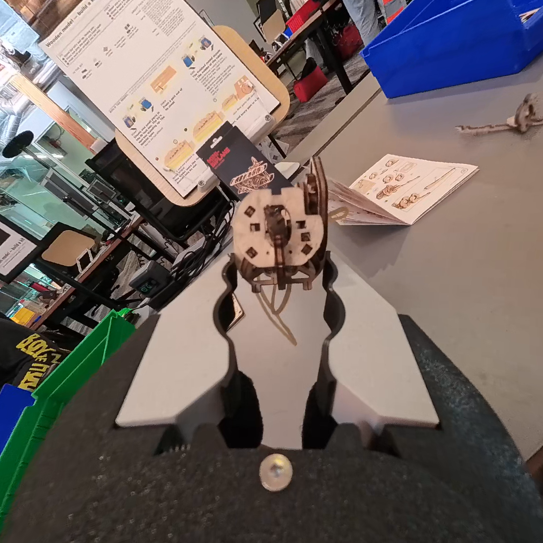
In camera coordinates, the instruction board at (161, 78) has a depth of 24 inches.
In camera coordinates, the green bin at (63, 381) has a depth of 20 inches.
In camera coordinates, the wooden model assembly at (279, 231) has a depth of 4 inches.
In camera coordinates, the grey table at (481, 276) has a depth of 8 inches.
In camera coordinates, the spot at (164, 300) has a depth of 26 inches.
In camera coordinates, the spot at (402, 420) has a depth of 2 inches.
